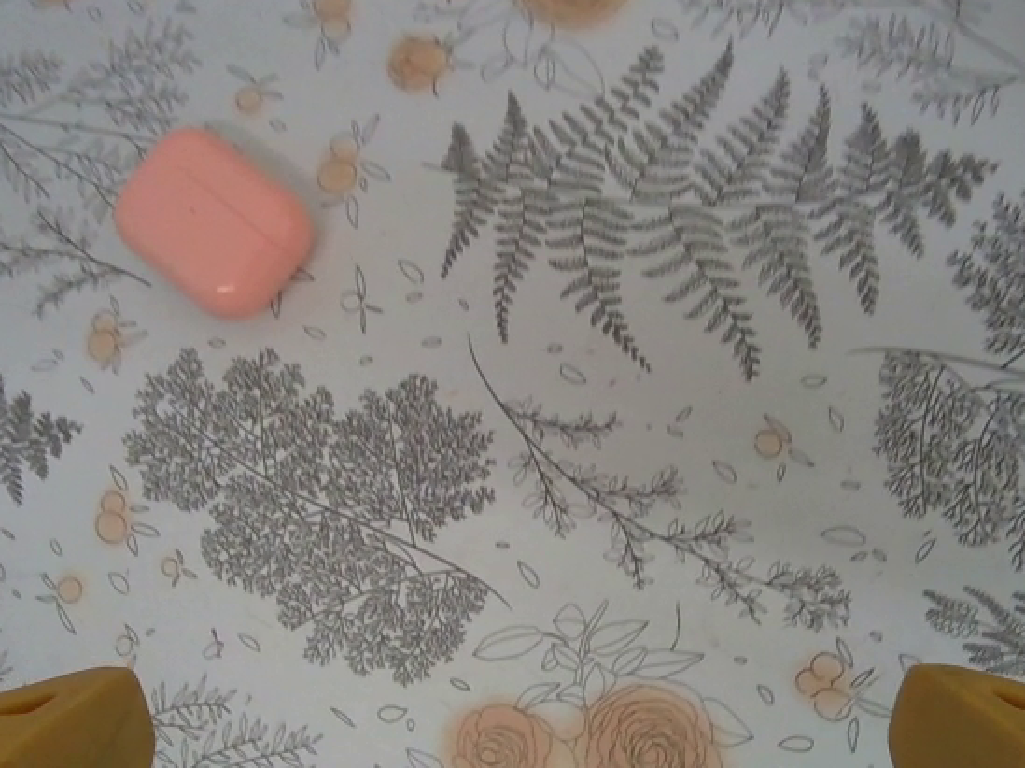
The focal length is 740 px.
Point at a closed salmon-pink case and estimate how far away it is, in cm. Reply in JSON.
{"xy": [213, 221], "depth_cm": 21.7}
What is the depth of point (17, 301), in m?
0.248
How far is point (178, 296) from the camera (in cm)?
23.9
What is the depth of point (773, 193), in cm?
21.3
